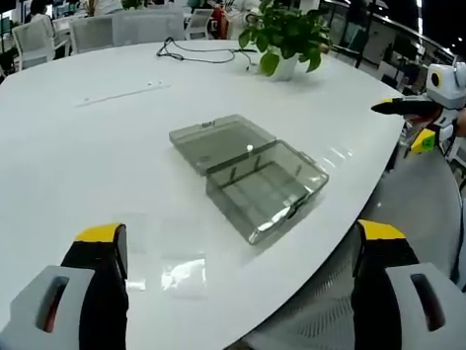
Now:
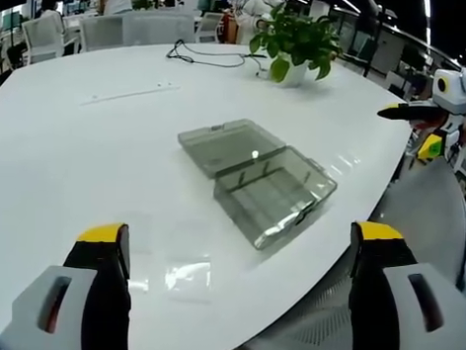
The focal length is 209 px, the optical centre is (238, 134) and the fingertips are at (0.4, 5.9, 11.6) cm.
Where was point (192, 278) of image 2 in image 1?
[188, 276]
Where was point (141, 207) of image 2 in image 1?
[134, 207]
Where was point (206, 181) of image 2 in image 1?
[198, 178]
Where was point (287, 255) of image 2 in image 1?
[280, 249]
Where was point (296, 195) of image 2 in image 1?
[288, 188]
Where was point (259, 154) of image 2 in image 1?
[252, 148]
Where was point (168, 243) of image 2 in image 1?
[163, 242]
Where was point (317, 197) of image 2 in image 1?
[309, 190]
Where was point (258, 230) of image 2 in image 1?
[250, 225]
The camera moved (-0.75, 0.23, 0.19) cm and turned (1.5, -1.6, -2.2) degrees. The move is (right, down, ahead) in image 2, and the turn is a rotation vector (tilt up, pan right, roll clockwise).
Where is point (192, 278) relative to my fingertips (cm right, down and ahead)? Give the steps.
In image 1: (188, 276)
Lens distortion: too large to triangulate
Estimated depth ≈ 18.9 cm
Right of the camera ≈ -5.1 cm
Down from the camera ≈ 16.2 cm
From the fingertips = (right, down, depth) - fingertips = (-5.1, 16.2, 18.9) - (0.4, 5.9, 11.6) = (-5.5, 10.3, 7.3) cm
Is that point where the fingertips would close? no
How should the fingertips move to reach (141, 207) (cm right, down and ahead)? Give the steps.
In image 1: (134, 207)
Lens distortion: too large to triangulate
Estimated depth ≈ 25.2 cm
Right of the camera ≈ -13.3 cm
Down from the camera ≈ 10.0 cm
From the fingertips = (right, down, depth) - fingertips = (-13.3, 10.0, 25.2) - (0.4, 5.9, 11.6) = (-13.7, 4.1, 13.6) cm
Is that point where the fingertips would close? no
